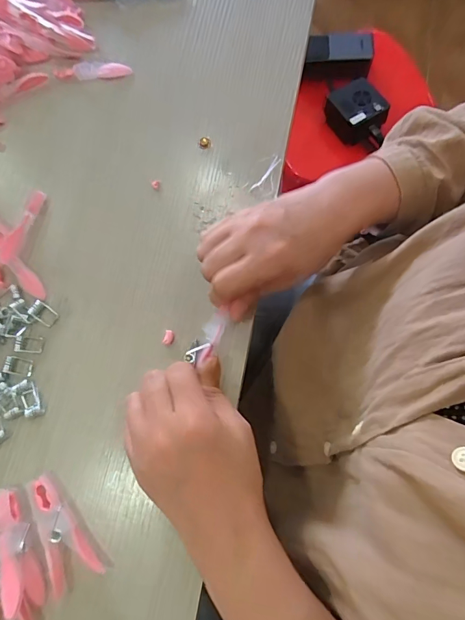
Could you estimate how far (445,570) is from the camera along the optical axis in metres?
0.170

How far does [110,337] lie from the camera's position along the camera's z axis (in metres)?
0.329

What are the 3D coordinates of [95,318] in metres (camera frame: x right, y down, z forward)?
(-0.114, 0.007, 0.333)

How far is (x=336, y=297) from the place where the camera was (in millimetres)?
336

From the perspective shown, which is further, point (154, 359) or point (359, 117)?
point (359, 117)

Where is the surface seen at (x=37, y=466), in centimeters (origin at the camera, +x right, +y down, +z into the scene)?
(-14.5, 11.7, 29.9)

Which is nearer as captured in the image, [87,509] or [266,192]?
[87,509]

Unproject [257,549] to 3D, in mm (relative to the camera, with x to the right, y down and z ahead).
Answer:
(15, 140, 234)

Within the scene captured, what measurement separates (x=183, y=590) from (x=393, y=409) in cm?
20.2

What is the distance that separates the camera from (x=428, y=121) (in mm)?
329

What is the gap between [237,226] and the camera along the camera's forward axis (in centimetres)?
28.4

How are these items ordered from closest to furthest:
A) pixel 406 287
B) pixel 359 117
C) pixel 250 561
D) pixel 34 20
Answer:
pixel 250 561 < pixel 406 287 < pixel 34 20 < pixel 359 117

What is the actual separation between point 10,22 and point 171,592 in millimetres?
550

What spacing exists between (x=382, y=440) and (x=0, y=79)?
0.465m

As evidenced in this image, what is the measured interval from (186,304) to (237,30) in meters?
0.308

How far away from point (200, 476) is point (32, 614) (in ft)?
0.529

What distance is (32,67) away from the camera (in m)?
0.419

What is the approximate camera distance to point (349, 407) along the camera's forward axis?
0.279 metres

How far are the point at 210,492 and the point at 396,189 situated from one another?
0.251 m

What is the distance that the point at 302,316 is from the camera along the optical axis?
1.172ft

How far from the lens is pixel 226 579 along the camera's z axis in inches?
9.39

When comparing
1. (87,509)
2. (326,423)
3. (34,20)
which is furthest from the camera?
(34,20)

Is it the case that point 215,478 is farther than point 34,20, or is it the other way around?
point 34,20
